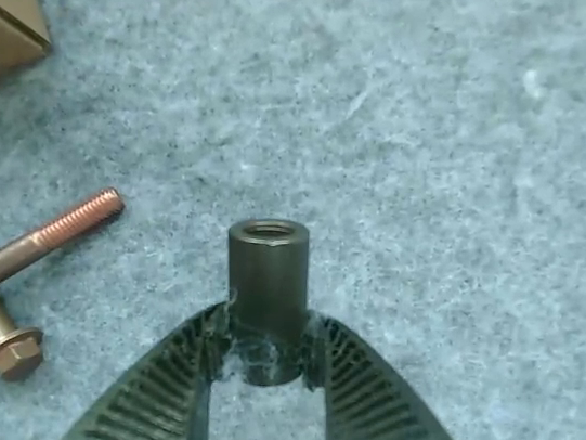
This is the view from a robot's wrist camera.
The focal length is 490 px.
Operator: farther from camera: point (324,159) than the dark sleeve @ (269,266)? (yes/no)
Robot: yes
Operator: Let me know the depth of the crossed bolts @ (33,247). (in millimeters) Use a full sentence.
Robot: Measured from the camera, the crossed bolts @ (33,247) is 162 millimeters away.
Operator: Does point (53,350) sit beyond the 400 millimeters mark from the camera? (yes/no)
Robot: no
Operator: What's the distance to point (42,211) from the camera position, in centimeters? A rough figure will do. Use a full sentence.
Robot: The camera is separated from point (42,211) by 18 centimeters.
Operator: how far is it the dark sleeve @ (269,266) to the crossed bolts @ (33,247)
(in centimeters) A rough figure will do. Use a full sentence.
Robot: distance from the dark sleeve @ (269,266) to the crossed bolts @ (33,247) is roughly 10 centimeters
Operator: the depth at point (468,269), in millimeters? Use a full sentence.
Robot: Seen from the camera, point (468,269) lies at a depth of 150 millimeters.
